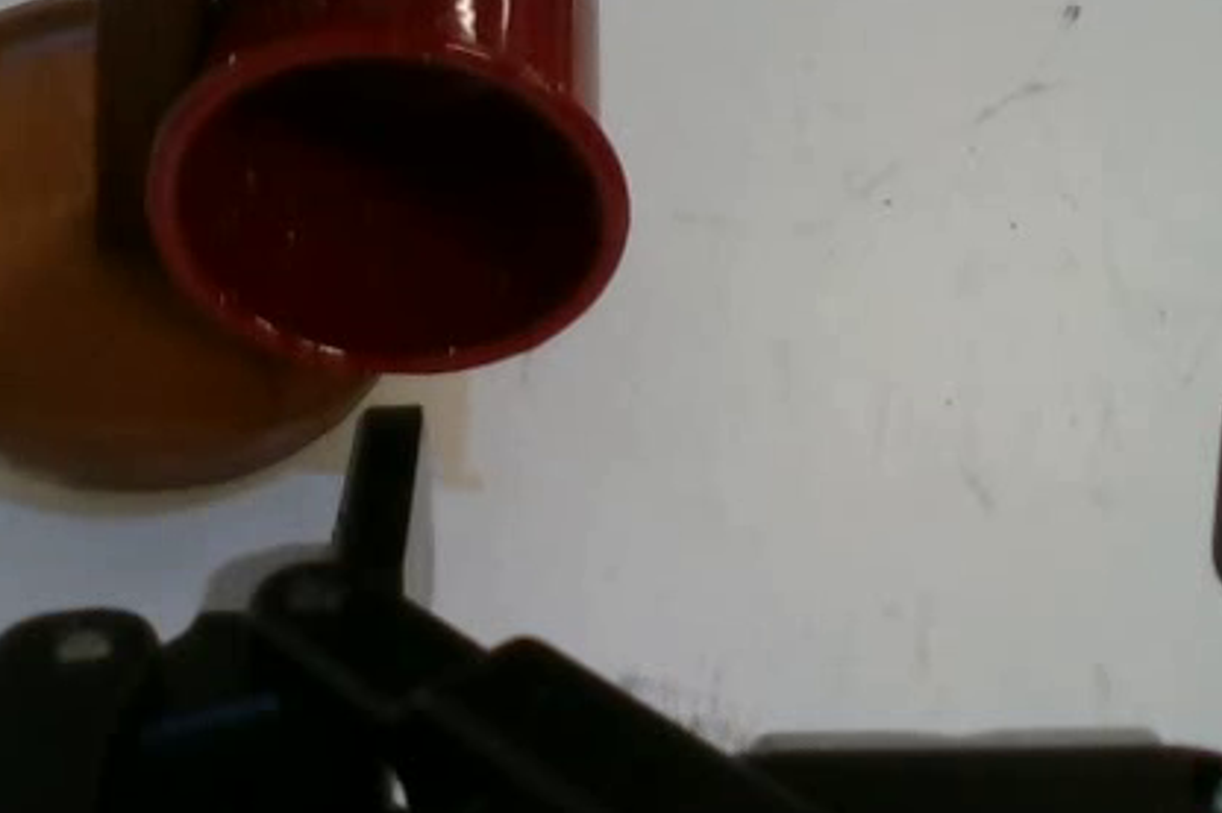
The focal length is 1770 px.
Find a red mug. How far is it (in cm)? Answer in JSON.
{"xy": [389, 192], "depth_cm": 43.2}
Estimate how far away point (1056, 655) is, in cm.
41.8
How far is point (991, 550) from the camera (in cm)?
43.4
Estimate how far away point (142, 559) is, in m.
0.402
